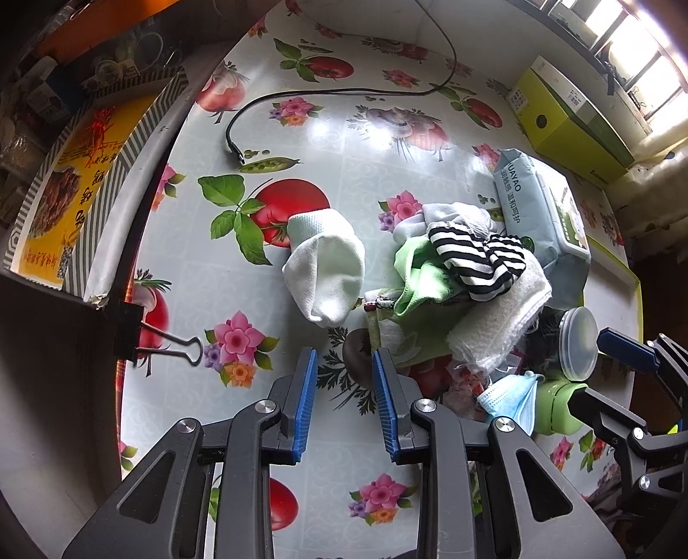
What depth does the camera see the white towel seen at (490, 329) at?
Around 15.9cm.

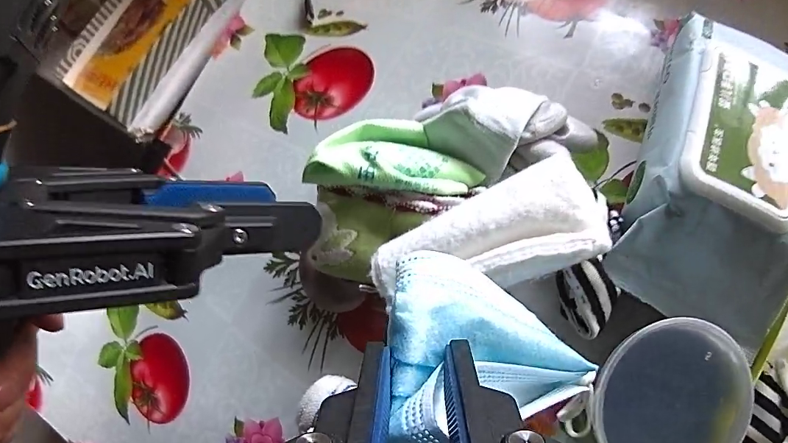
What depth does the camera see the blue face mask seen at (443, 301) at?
Around 14.1cm.

